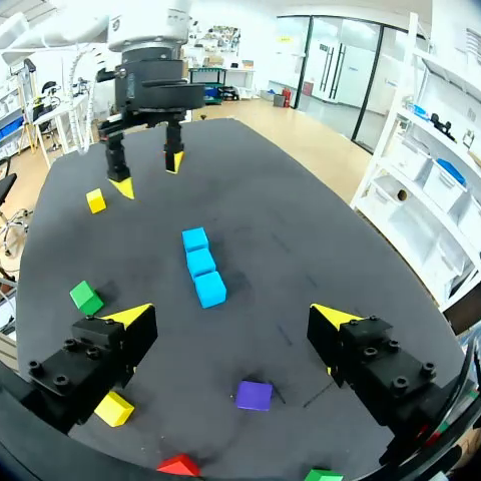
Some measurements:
Interpolating halfway from the small purple cube at (255, 395) toward the green cube at (87, 301), is the new point to the right or left of where you started?
a: right
b: left
b: left
With only the camera's flash lighting them and equally reflective surfaces, which should I tell someone will look brighter, the small purple cube at (255, 395) or the small blue cube at (209, 286)?
a: the small blue cube
b: the small purple cube
b: the small purple cube
If the small blue cube at (209, 286) is handed over to where the yellow cube at (94, 197) sits, which way does it travel in the image, left or right?
a: right
b: left
b: left
With pixel rows counted downward from the top edge, which has the smaller row number, the yellow cube at (94, 197) or the green cube at (87, 301)?
a: the green cube
b: the yellow cube
b: the yellow cube
If you cropped inward from the right edge of this photo, which would be cut off first, the small blue cube at (209, 286) or the green cube at (87, 301)?
a: the small blue cube
b: the green cube
a: the small blue cube
In a mirrored copy of this image, which would be further right, the small purple cube at (255, 395) or the yellow cube at (94, 197)?
a: the small purple cube
b: the yellow cube
b: the yellow cube
